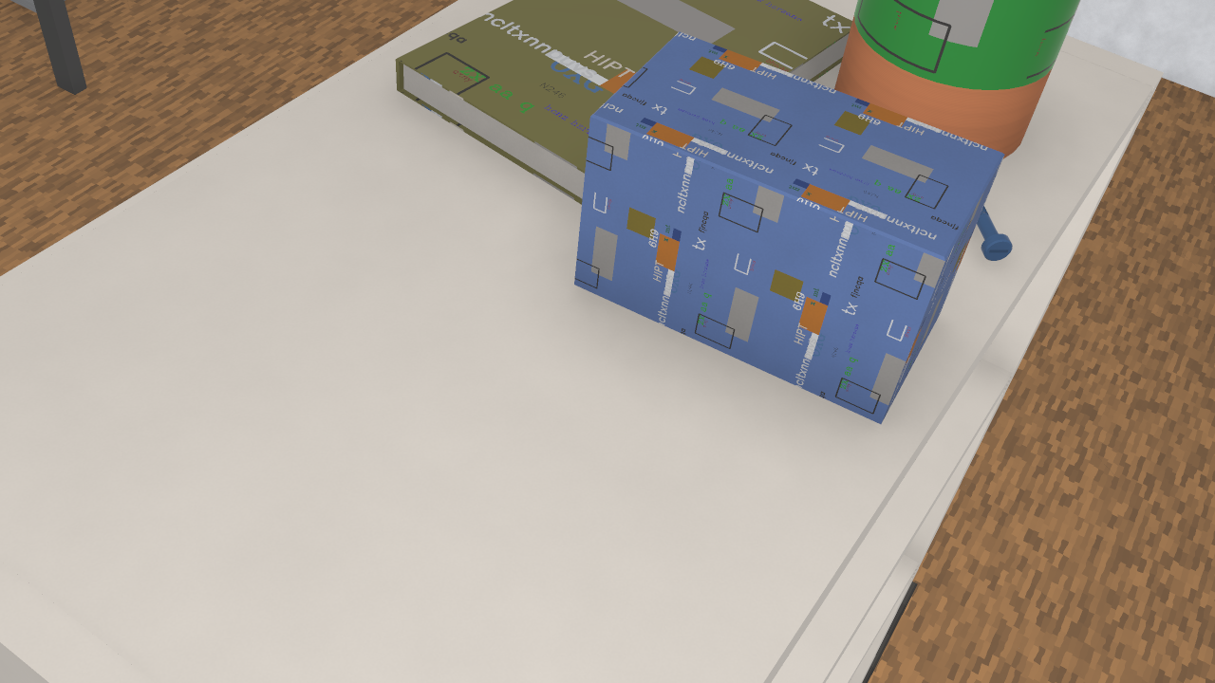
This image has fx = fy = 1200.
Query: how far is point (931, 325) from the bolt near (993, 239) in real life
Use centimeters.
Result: 6.1
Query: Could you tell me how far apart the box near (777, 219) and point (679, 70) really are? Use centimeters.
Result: 7.1
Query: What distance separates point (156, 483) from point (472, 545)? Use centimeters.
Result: 10.0
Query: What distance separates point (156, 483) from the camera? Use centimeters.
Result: 36.7
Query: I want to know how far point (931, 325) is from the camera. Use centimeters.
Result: 43.4
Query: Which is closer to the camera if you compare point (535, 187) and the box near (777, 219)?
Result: box near (777, 219)
